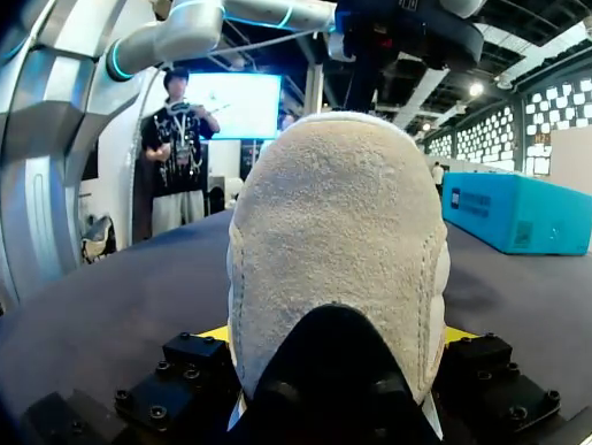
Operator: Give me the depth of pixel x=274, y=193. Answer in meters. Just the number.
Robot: 0.066
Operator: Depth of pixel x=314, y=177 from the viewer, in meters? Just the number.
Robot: 0.063
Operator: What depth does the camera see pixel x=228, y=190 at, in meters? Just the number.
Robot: 3.975
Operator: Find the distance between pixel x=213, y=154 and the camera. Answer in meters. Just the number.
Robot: 3.457
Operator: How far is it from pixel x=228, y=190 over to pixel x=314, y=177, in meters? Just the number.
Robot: 4.115
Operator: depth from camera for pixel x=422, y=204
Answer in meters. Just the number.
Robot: 0.060
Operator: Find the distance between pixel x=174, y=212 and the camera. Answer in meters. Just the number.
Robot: 1.659
